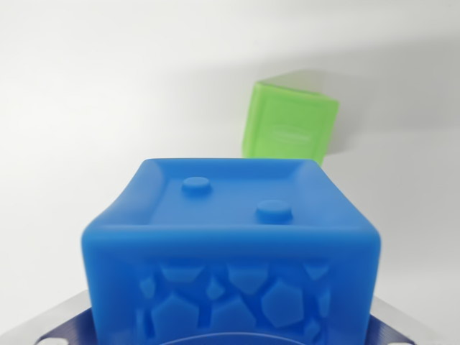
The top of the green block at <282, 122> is 54 mm above the table.
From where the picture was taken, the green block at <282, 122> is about 242 mm away.
